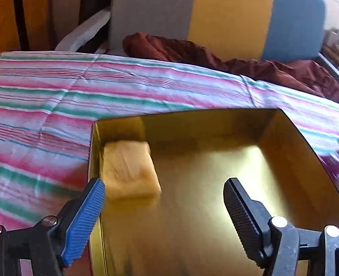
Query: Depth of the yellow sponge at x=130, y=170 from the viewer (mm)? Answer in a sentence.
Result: From where the picture was taken, the yellow sponge at x=130, y=170 is about 207 mm away.
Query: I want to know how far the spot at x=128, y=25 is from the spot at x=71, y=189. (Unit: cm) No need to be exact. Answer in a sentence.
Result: In the real scene, the spot at x=128, y=25 and the spot at x=71, y=189 are separated by 83 cm, point to point.
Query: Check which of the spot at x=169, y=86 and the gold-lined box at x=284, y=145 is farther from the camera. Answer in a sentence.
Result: When the spot at x=169, y=86 and the gold-lined box at x=284, y=145 are compared by camera distance, the farther is the spot at x=169, y=86.
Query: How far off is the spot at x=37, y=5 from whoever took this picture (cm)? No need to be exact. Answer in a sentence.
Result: The camera is separated from the spot at x=37, y=5 by 76 cm.
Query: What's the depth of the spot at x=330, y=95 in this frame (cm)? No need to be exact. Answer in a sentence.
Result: The spot at x=330, y=95 has a depth from the camera of 62 cm.
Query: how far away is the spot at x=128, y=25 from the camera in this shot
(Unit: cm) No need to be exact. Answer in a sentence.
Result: The range from the camera to the spot at x=128, y=25 is 81 cm.
